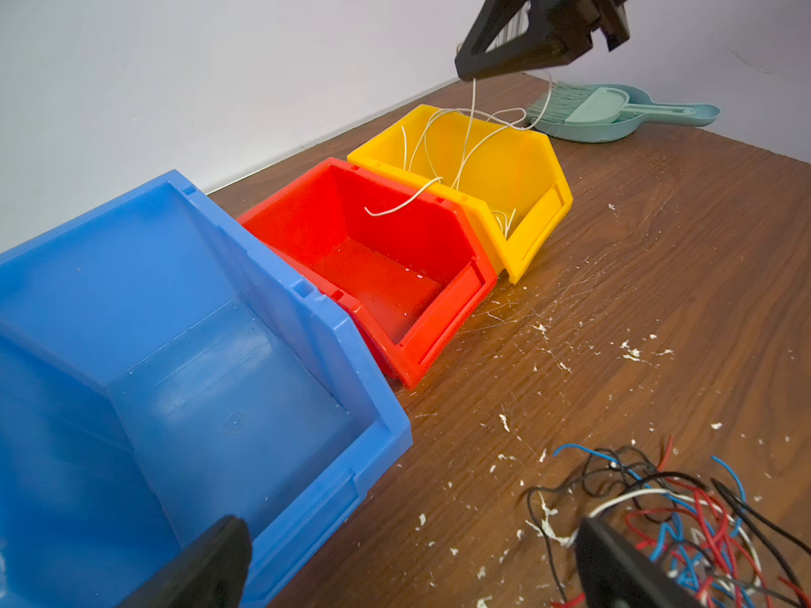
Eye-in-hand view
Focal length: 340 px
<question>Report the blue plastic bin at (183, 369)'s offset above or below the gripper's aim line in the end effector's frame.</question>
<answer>0.069 m down</answer>
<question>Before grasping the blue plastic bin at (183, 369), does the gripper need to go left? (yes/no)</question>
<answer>yes</answer>
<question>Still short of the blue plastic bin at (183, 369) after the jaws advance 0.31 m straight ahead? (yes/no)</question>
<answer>no</answer>
